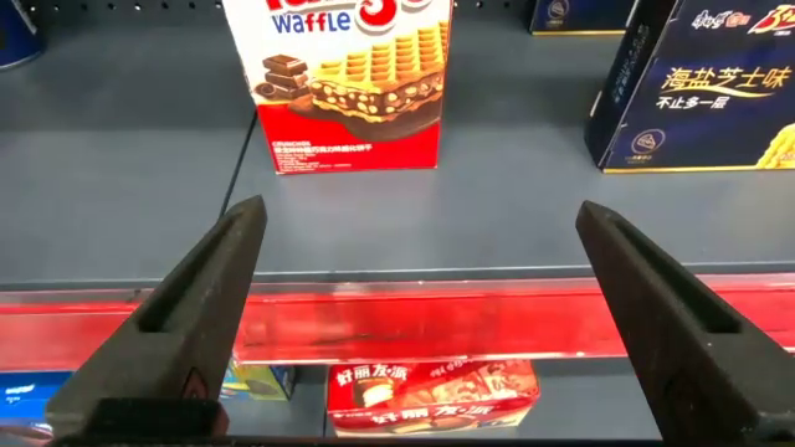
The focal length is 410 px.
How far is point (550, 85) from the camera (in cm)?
31.3
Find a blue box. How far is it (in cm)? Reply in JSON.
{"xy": [696, 81], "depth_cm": 20.2}
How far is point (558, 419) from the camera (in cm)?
53.9
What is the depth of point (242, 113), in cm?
28.9
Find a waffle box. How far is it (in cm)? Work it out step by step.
Location: (350, 81)
Endpoints: (249, 87), (444, 87)
Size in pixels = 444 − 249 = 195 px
Physical size ≈ 9.8 cm
Distance from the camera = focal length × physical size ÷ size in pixels = 410 × 9.8 ÷ 195 = 20.6 cm
